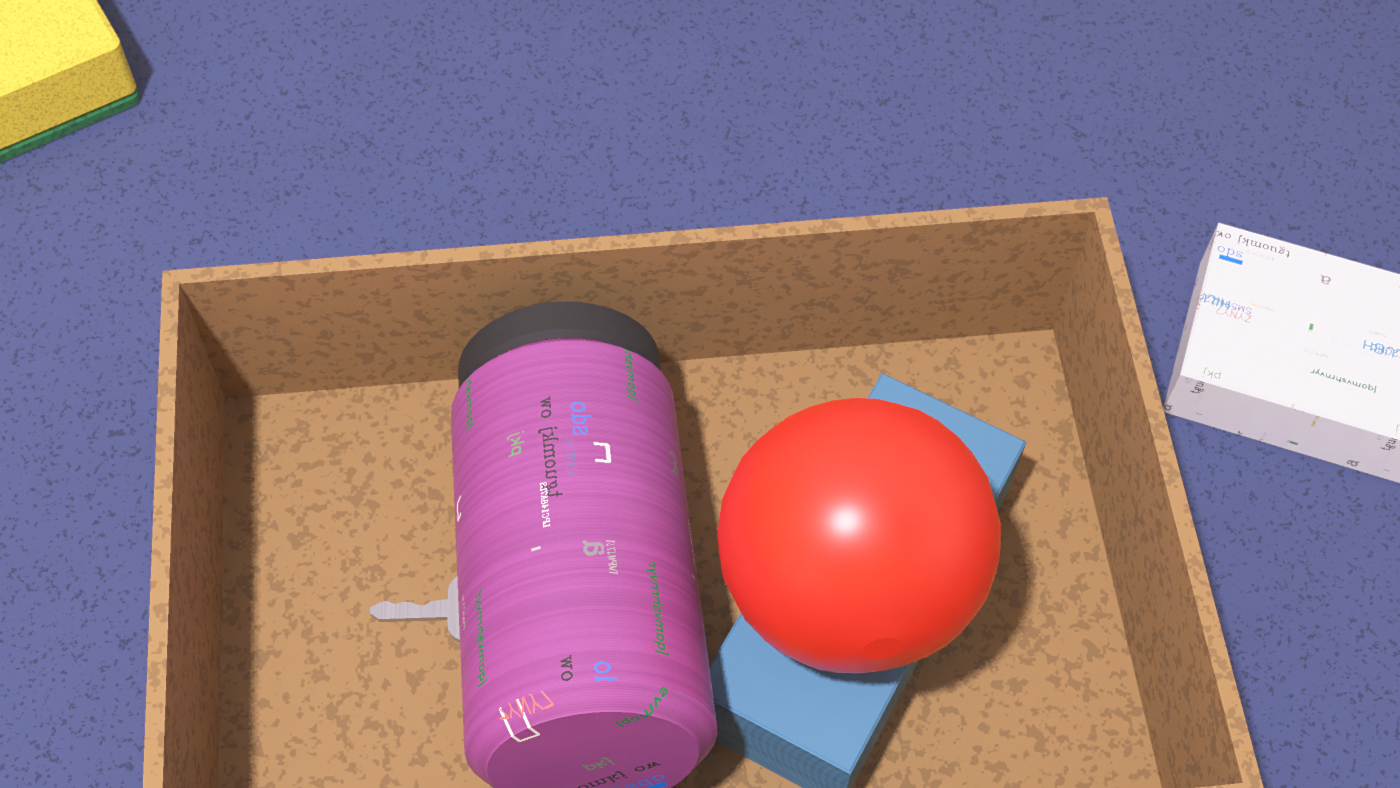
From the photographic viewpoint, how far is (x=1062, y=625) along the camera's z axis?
0.608m

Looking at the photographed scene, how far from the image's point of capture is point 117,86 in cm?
69.4

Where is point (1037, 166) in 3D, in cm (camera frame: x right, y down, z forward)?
(12.7, -8.5, 70.3)

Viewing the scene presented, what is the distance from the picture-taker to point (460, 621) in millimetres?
545

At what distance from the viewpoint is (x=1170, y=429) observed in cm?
64.8

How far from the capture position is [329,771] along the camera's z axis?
57.8cm

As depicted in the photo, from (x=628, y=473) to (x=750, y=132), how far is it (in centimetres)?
20.4

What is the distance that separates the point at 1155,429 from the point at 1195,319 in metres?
0.091

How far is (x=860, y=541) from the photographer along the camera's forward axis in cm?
49.9

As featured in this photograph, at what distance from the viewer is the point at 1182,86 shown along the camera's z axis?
2.373 feet

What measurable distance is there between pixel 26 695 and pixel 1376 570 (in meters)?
0.440

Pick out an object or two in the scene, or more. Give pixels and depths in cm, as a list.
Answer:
- jar [575, 558]: 52.5 cm

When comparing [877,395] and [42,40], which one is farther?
[42,40]

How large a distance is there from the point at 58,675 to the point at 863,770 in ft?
0.841

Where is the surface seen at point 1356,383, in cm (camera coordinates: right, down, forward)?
(22.0, -0.4, 62.7)

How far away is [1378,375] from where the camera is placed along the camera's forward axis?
62.9 centimetres

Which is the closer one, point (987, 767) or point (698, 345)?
point (987, 767)
